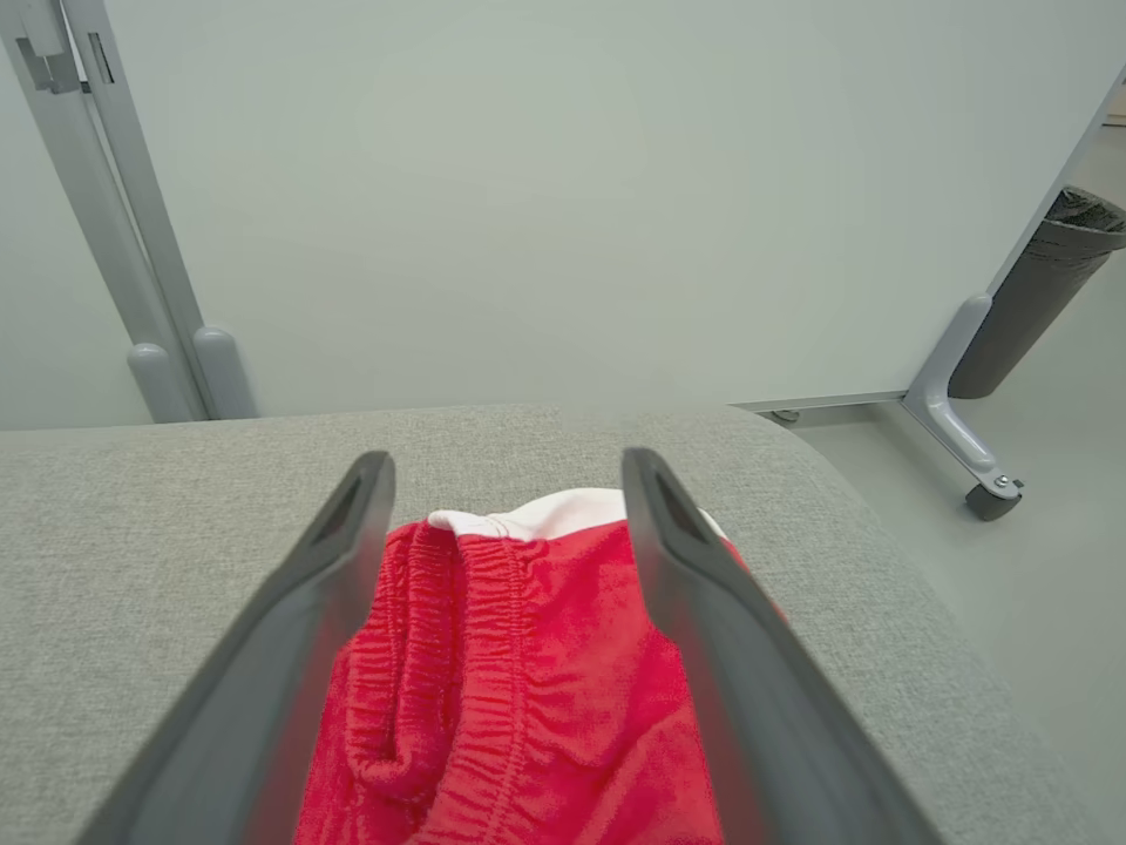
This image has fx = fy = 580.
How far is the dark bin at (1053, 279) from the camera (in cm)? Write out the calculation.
True size ≈ 29.9 cm
Edge pixels: (975, 397), (1106, 200)
Apparent size = √((1106 − 975)² + (397 − 200)²) = 237 px
Distance = focal length × true size / apparent size = 580 × 29.9 / 237 = 73.2 cm
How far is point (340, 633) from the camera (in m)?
0.080
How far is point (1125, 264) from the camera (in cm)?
127.8
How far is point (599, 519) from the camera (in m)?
0.201
